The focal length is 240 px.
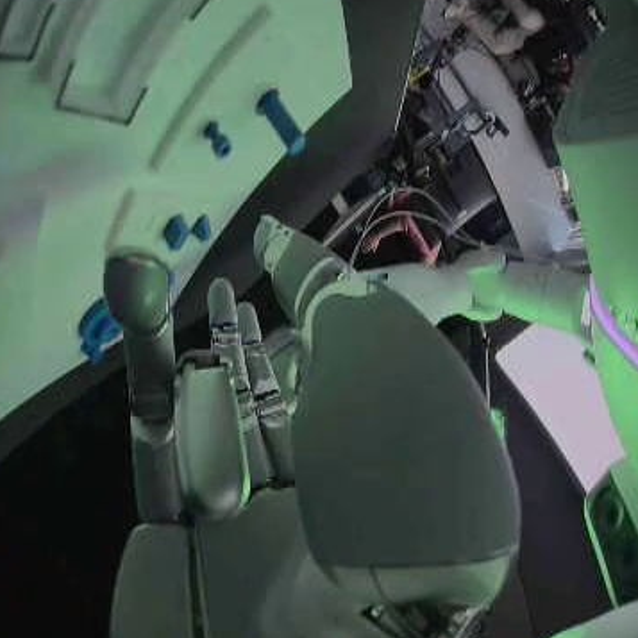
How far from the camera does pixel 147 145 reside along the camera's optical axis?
4.45 inches

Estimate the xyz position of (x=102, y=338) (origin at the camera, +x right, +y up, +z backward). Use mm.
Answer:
(-225, -12, -189)

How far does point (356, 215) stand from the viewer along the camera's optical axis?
1.68 meters

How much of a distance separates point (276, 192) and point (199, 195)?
166 mm

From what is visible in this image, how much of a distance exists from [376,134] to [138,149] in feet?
1.53

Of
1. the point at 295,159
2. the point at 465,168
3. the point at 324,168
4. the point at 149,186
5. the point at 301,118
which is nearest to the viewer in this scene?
the point at 149,186

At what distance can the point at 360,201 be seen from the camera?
5.404 feet

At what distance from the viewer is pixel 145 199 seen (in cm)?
14.4

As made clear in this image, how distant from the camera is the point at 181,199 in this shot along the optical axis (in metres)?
0.18

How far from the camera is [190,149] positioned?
14.3cm

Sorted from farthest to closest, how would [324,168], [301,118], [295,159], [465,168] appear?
[465,168]
[324,168]
[295,159]
[301,118]

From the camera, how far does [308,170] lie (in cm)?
36.8

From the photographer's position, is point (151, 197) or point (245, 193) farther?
point (245, 193)

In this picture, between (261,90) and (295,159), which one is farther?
(295,159)

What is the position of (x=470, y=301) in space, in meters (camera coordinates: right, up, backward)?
(0.304, 0.033, -0.427)

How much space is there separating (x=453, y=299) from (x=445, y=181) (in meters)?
1.09

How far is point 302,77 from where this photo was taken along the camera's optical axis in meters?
0.17

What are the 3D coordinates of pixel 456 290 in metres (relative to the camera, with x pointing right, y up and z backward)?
(0.259, 0.047, -0.410)

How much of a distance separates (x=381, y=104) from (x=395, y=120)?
0.455 feet

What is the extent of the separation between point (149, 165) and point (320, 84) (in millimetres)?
164

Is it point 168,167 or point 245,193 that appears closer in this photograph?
point 168,167

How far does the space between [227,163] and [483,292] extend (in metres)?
0.47

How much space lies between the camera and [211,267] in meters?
0.38
